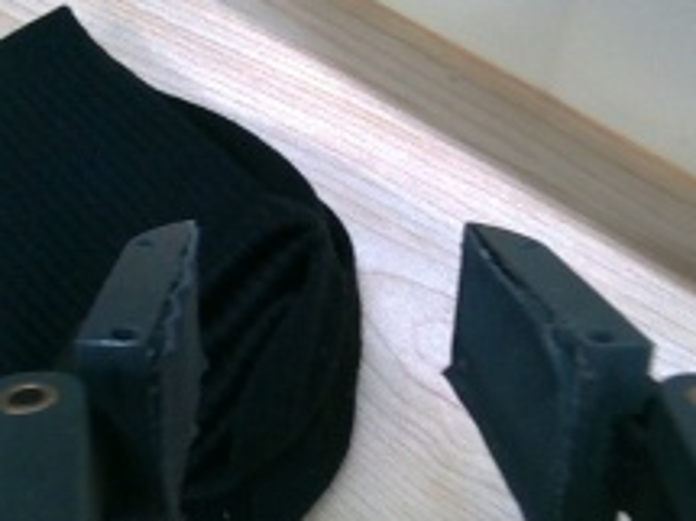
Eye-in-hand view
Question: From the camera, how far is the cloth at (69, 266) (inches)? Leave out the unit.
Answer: 6.0

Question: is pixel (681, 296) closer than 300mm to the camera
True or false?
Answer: true

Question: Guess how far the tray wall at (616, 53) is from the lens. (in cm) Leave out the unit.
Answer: 14.5

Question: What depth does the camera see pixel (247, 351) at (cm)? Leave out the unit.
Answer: 13.6

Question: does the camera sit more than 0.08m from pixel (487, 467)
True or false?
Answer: true

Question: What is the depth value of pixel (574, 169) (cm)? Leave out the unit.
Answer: 17.3

